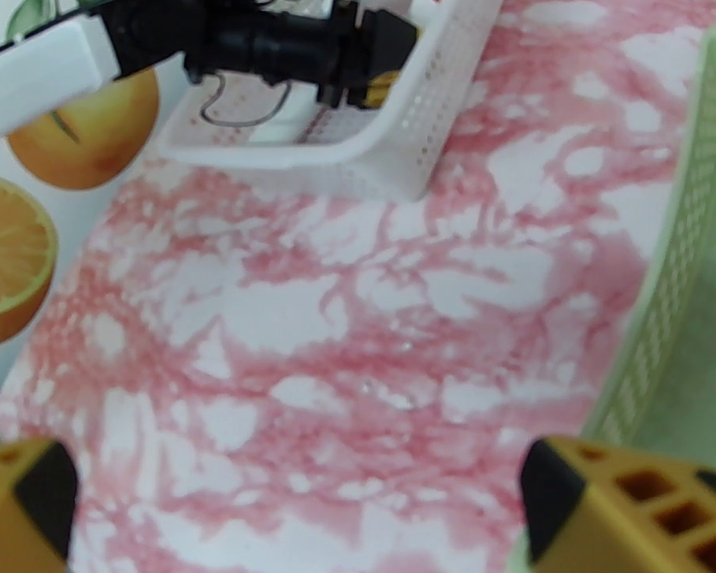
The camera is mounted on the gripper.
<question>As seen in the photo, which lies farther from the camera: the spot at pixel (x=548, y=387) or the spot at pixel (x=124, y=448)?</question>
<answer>the spot at pixel (x=124, y=448)</answer>
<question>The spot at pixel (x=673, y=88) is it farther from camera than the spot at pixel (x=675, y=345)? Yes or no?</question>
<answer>yes</answer>
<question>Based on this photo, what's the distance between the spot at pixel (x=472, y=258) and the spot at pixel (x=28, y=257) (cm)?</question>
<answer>around 66.3 centimetres</answer>
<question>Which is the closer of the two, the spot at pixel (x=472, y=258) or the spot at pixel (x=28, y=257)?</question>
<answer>the spot at pixel (x=472, y=258)</answer>
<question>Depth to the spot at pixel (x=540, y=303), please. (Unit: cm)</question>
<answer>around 29.7 centimetres</answer>
